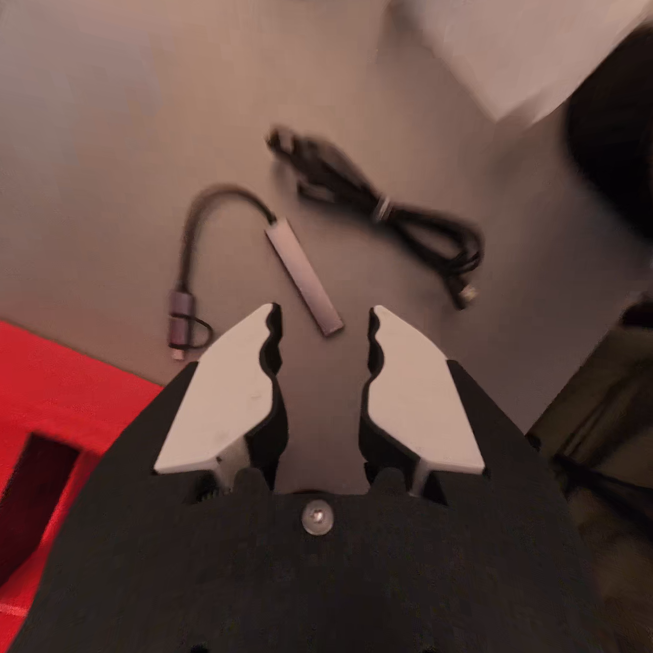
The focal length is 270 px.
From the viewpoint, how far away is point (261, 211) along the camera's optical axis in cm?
23.0

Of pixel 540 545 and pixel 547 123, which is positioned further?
pixel 547 123

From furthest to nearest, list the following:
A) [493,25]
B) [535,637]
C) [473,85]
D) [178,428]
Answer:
[473,85] > [493,25] > [178,428] > [535,637]

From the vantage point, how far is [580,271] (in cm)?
26.6

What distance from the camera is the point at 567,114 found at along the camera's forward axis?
238mm

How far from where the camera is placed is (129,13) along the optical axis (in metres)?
0.199

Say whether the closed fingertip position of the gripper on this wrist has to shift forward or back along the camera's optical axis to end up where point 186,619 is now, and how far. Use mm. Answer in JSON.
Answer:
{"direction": "back", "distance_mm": 105}

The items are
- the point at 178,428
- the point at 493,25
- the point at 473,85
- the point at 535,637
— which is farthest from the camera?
the point at 473,85

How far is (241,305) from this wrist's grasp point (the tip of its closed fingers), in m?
0.123

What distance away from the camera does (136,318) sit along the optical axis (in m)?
0.234

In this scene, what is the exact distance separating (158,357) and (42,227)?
13.2 centimetres

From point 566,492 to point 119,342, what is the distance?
18.95 inches

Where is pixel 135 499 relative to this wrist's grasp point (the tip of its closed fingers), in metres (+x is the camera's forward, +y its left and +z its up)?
(-0.088, 0.039, -0.044)

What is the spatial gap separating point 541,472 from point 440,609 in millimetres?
38

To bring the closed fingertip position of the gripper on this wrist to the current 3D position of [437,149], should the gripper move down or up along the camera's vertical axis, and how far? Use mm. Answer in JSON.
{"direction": "up", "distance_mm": 143}

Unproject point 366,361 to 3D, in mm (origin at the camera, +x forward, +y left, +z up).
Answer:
(261, -38, -33)

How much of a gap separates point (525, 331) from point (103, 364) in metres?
0.388

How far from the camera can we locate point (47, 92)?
20.1 cm

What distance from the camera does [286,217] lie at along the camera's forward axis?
0.763 ft

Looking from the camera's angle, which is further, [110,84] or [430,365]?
[110,84]

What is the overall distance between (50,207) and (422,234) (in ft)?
0.996

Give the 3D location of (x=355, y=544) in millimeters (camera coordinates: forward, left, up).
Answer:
(47, -5, -37)

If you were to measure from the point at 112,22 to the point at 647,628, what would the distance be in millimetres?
623

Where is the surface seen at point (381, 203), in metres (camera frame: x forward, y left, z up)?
(0.221, -0.044, 0.099)

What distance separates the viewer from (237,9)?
0.674ft

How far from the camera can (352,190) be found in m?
0.218

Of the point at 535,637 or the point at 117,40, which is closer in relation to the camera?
the point at 535,637
